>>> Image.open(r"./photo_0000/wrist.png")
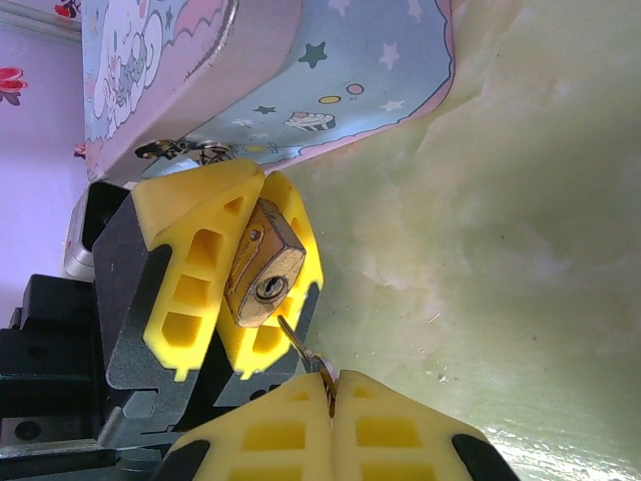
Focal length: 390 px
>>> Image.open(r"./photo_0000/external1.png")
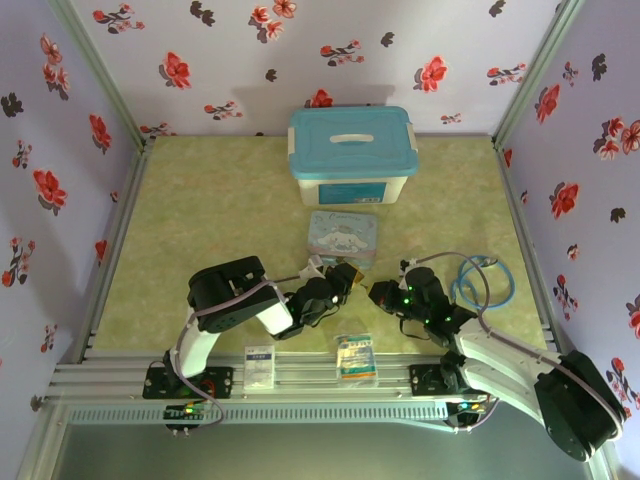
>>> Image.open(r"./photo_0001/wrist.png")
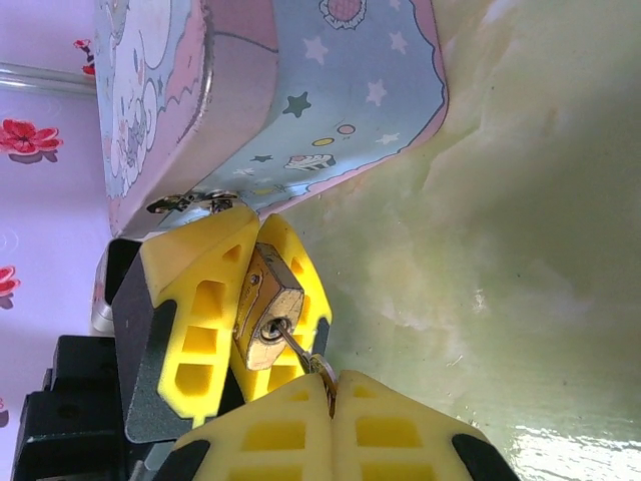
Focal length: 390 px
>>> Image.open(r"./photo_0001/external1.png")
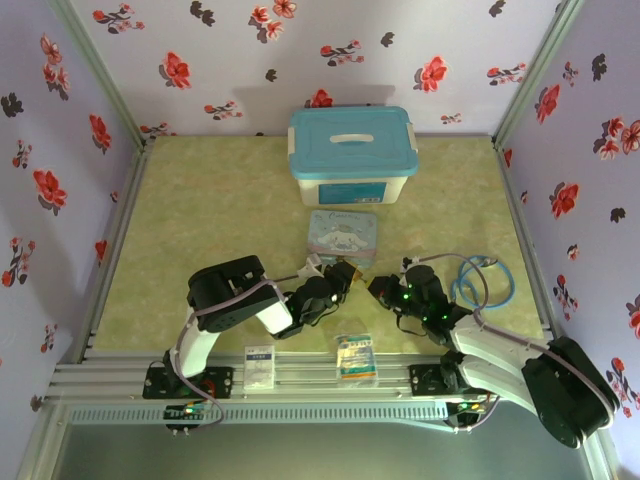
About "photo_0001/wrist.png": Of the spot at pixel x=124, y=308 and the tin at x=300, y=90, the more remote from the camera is the spot at pixel x=124, y=308.
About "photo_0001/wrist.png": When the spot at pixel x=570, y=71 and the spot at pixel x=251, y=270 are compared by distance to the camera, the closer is the spot at pixel x=570, y=71.
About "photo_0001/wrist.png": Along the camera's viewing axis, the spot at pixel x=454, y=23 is 11.4 cm out.
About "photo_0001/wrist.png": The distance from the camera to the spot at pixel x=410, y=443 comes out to 7.0 cm.
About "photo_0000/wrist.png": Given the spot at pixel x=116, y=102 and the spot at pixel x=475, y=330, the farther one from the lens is the spot at pixel x=116, y=102.
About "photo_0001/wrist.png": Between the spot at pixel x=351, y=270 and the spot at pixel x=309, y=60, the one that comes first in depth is the spot at pixel x=309, y=60.
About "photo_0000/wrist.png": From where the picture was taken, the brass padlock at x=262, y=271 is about 10.3 cm away.
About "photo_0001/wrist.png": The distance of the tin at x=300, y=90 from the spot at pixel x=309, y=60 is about 0.7 cm.
